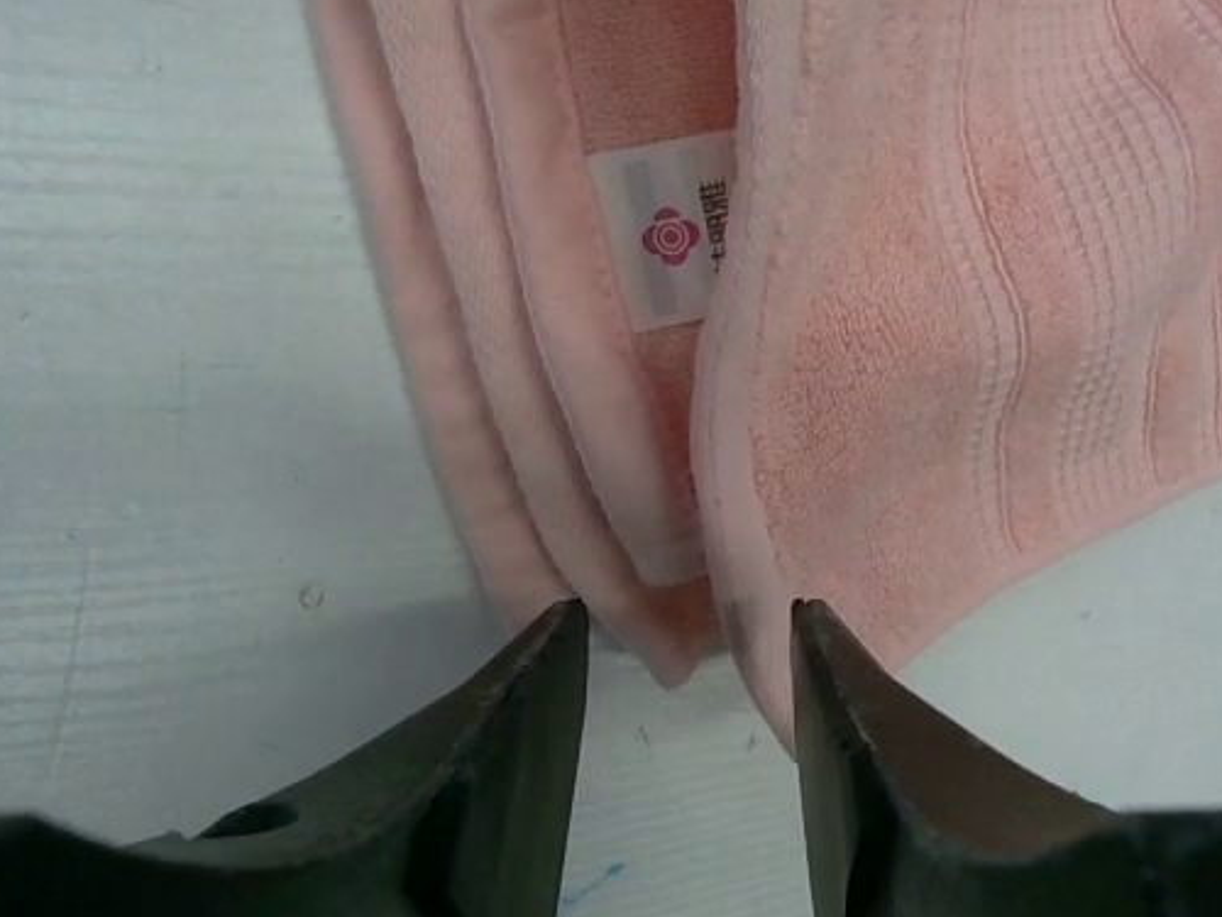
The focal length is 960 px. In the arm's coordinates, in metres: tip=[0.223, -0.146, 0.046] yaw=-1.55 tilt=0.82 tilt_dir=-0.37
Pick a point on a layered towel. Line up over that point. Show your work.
Layered towel: pixel (1047, 231)
Spot straight below the gripper: (649, 584)
Gap right in the image ≈ 0.077 m
Gap up in the image ≈ 0.064 m
Image right, in the arm's axes = (cos(yaw), sin(yaw)) = (cos(-1.55), sin(-1.55)) = (0.021, -1.000)
Image up, in the arm's axes = (-sin(yaw), cos(yaw)) = (1.000, 0.021)
Move = gap right * image right + gap up * image up = 0.077 * (0.021, -1.000) + 0.064 * (1.000, 0.021) = (0.066, -0.076) m
New position = tip + move = (0.223, -0.146) + (0.066, -0.076) = (0.289, -0.222) m
Distance to move = sqrt(0.066^2 + (-0.076)^2) = 0.101 m
Lined up to begin with (within 0.02 m)? 0.101 >= 0.02, so no
